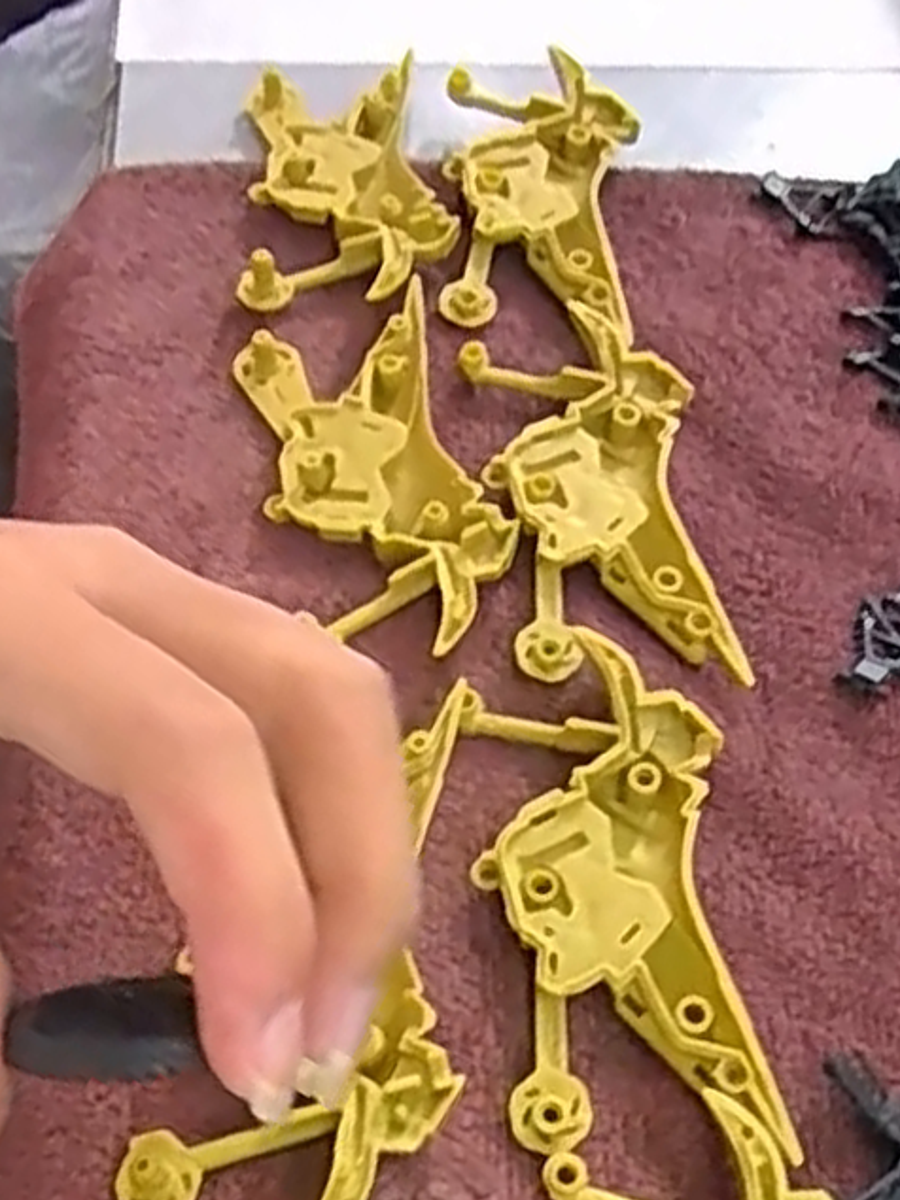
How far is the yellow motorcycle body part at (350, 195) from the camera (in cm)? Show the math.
Endpoints: (273, 69), (273, 312)
Real size ≈ 6.6 cm
Size in the image = 312 - 69 = 243 px
Focal length ≈ 1310 px
Distance from the camera = focal length · real size / size in the image = 1310 · 6.6 / 243 = 35.6 cm
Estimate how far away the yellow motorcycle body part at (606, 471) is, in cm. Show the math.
Endpoints: (468, 343), (749, 685)
Real size ≈ 10.2 cm
Size in the image = √((749 - 468)² + (685 - 343)²) = 443 px
Distance from the camera = focal length · real size / size in the image = 1310 · 10.2 / 443 = 30.2 cm
